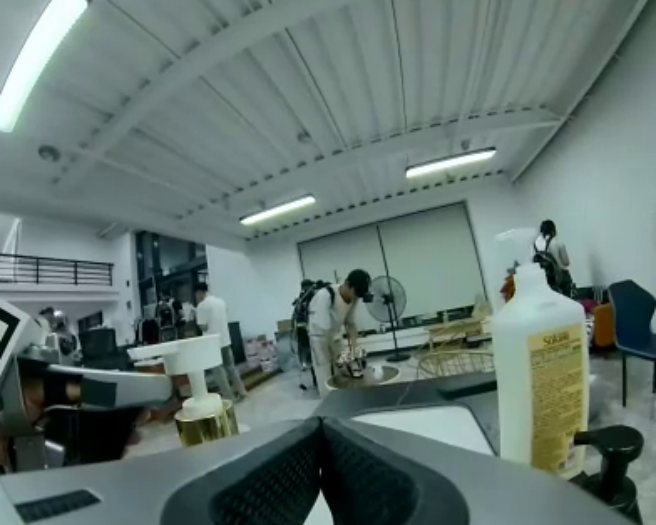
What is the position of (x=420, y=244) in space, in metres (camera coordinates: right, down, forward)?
(1.738, -0.352, 4.608)

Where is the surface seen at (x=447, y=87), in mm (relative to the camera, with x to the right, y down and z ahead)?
(1218, -1829, 2246)

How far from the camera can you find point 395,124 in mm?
2775

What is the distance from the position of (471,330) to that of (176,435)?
13.770ft

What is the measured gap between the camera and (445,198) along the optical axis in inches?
176.60

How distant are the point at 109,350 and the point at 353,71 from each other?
14.594ft

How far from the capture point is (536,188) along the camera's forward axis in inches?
132.53

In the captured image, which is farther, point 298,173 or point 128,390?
point 298,173

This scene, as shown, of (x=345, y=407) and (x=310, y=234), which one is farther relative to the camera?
(x=310, y=234)

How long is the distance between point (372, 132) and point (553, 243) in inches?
97.70

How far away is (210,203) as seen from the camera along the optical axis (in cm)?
356.1

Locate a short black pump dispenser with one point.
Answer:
(606,460)

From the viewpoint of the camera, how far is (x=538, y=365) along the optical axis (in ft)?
0.642

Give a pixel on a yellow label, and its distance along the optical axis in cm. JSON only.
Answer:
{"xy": [538, 360], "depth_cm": 19.7}

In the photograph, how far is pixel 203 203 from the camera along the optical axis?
11.473 feet

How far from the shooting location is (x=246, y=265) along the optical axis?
5.367 meters

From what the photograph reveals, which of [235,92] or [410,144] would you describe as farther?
[410,144]

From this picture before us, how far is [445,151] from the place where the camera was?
11.368ft

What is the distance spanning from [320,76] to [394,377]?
8.280ft
